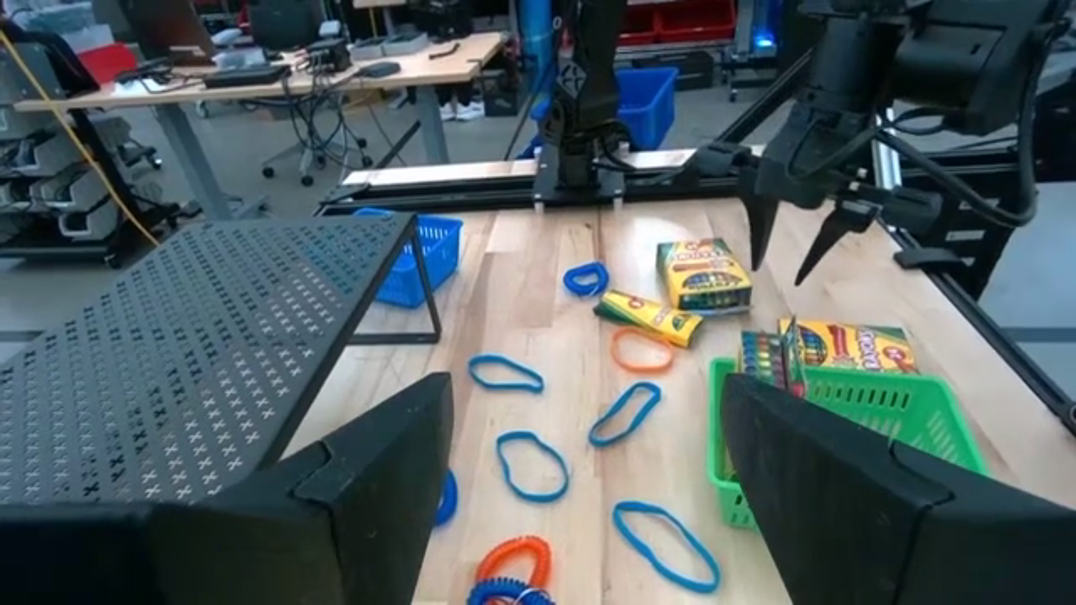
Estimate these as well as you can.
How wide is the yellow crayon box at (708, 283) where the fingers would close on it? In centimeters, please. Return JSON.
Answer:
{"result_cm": 8.0}
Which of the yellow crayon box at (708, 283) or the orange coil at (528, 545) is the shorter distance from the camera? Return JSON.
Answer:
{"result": "orange coil"}
